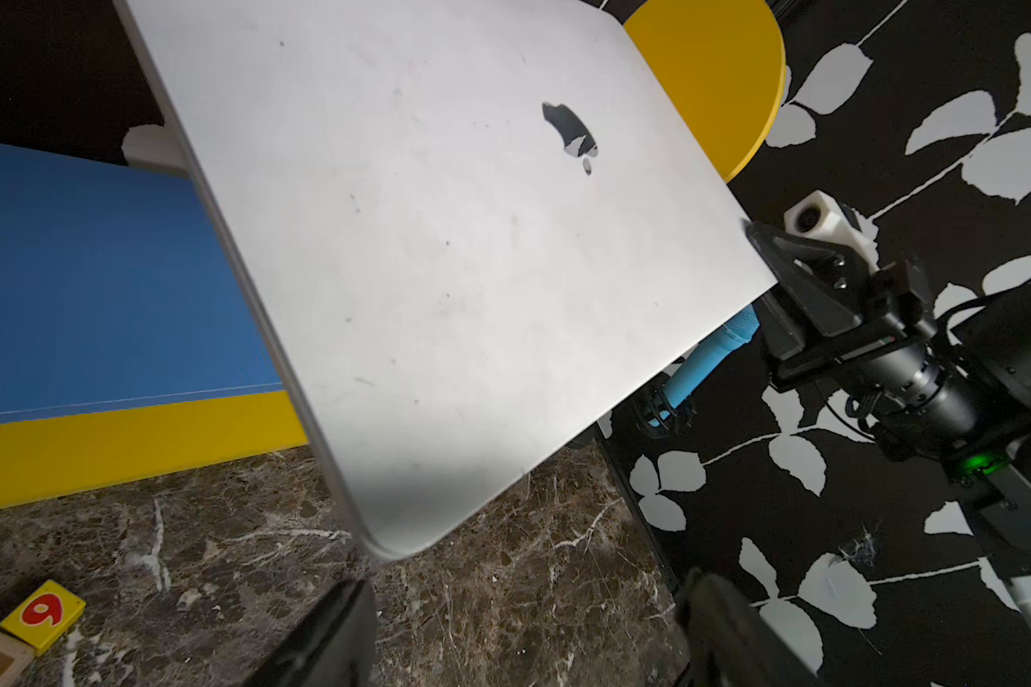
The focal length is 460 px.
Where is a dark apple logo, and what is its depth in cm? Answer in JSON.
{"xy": [579, 142], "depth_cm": 20.5}
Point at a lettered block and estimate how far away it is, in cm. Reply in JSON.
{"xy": [49, 611], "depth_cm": 30.3}
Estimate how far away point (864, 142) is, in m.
0.64
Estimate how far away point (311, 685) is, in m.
0.07
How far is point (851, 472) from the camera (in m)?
0.66
